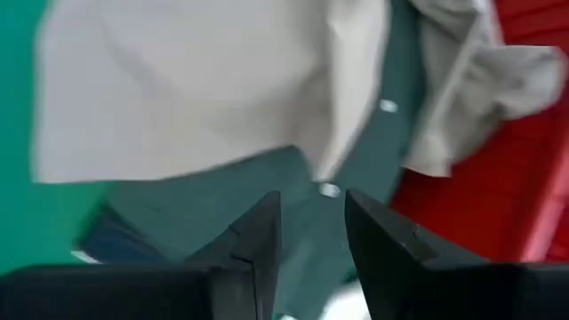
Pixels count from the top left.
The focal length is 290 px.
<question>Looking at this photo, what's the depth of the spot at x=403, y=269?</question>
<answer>0.064 m</answer>
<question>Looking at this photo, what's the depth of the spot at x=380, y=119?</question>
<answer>0.270 m</answer>
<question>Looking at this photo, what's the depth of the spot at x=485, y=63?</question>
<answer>0.290 m</answer>
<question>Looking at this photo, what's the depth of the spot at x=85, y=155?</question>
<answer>0.269 m</answer>
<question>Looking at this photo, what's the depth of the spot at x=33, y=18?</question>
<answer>0.240 m</answer>
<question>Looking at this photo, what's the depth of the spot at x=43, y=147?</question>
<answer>0.258 m</answer>
